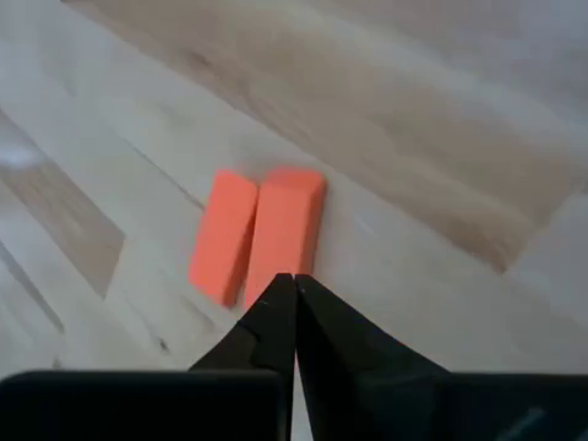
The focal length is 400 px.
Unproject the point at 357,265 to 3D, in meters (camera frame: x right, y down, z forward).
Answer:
(0.021, 0.015, 0.140)

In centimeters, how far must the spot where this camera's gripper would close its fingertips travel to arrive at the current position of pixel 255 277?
4.1

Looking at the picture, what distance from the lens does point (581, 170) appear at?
0.107 m

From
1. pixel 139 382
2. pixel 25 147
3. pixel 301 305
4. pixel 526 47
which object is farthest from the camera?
pixel 25 147

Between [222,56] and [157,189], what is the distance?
6.9cm

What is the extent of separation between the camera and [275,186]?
0.142 m

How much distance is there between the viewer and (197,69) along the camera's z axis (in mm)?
168

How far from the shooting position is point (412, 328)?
0.132 meters

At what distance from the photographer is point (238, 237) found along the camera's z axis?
0.151m

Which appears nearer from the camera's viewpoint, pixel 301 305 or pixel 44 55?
pixel 301 305

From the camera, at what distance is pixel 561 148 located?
10.9 centimetres

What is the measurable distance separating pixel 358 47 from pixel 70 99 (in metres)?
0.173

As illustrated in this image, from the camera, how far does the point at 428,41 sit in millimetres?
122

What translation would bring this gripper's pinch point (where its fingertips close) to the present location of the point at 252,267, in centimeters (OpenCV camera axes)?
(-1.6, -0.1, 3.8)

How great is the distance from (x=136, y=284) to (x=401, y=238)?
0.139 metres

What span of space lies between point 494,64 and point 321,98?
5.2cm

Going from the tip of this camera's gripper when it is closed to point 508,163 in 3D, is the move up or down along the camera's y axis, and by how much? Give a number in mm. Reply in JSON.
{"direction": "up", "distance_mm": 34}

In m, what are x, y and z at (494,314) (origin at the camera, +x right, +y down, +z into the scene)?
(0.058, 0.027, 0.120)

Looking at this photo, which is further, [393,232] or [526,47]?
[393,232]

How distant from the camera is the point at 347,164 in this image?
0.453 ft

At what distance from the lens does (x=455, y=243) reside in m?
0.124

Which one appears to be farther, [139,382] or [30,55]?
[30,55]

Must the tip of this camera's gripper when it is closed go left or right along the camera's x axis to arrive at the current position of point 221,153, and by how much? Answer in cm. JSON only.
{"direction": "left", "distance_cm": 3.1}

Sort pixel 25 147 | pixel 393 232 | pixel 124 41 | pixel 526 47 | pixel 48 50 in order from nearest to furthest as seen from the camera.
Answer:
pixel 526 47
pixel 393 232
pixel 124 41
pixel 48 50
pixel 25 147

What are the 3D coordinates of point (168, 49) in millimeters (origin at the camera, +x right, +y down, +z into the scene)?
(-57, -78, 175)

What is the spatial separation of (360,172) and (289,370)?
87mm

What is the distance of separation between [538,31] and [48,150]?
9.82 inches
